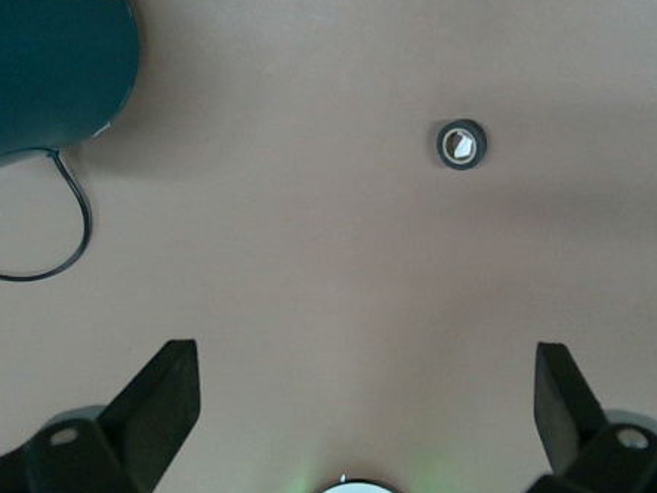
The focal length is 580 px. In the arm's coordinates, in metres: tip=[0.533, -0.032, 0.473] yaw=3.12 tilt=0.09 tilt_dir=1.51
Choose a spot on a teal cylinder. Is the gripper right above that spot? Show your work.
Teal cylinder: at (31, 31)
Going straight down, the gripper lands at: (395, 144)
Error right in the image ≈ -0.273 m
Error up in the image ≈ 0.118 m
Image right, in the arm's axes = (cos(yaw), sin(yaw)) = (cos(3.12), sin(3.12)) = (-1.000, 0.022)
Image up, in the arm's axes = (-sin(yaw), cos(yaw)) = (-0.022, -1.000)
Move = error right × image right + error up × image up = -0.273 × (-1.000, 0.022) + 0.118 × (-0.022, -1.000) = (0.270, -0.124) m
New position = tip + move = (0.533, -0.032) + (0.270, -0.124) = (0.803, -0.156) m
Distance to move = √(0.270² + (-0.124)²) = 0.297 m
Lined up (within 0.02 m)? 0.297 ≥ 0.02, so no
